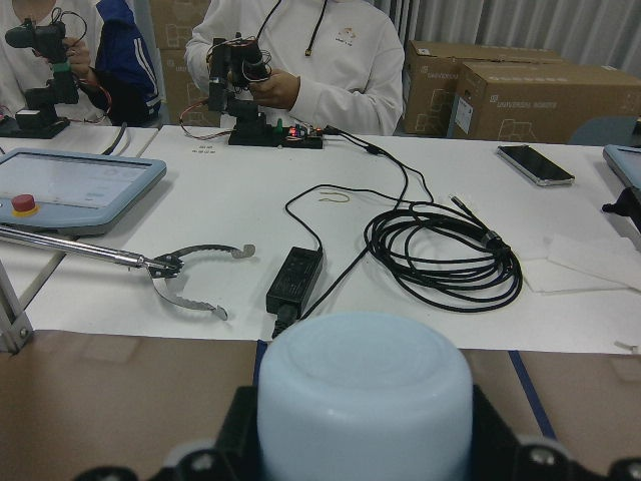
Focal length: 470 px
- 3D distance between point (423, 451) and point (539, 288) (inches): 23.4
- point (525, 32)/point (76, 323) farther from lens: point (525, 32)
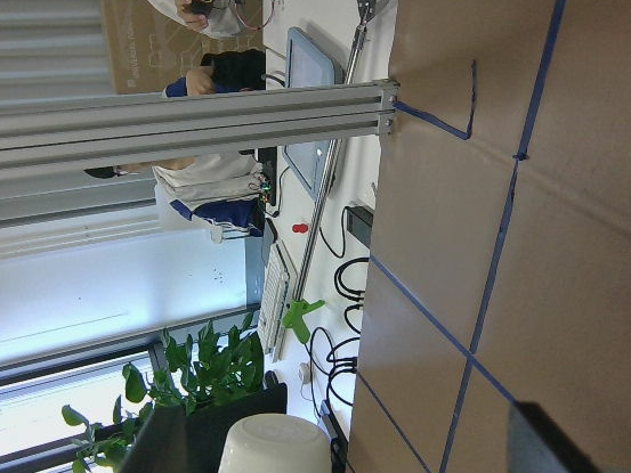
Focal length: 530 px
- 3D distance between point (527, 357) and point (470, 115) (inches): 10.0
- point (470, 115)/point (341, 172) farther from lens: point (341, 172)
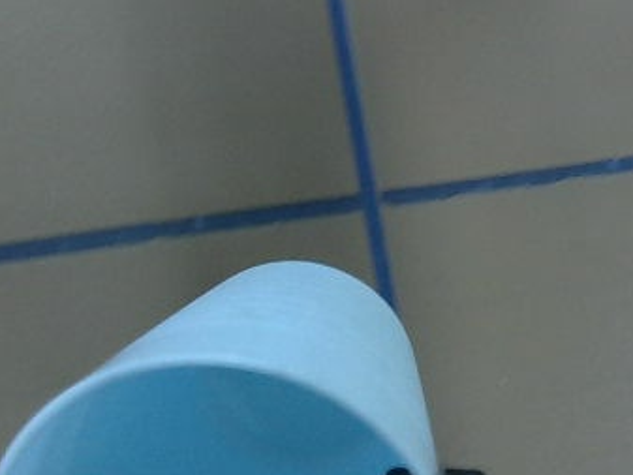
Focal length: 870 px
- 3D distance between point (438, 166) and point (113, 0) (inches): 8.8
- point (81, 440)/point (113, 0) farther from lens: point (113, 0)
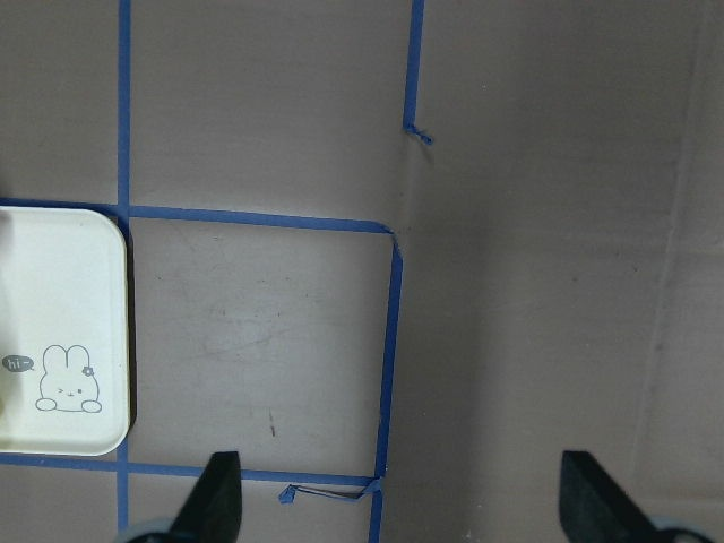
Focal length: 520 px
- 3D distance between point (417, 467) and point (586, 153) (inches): 12.6
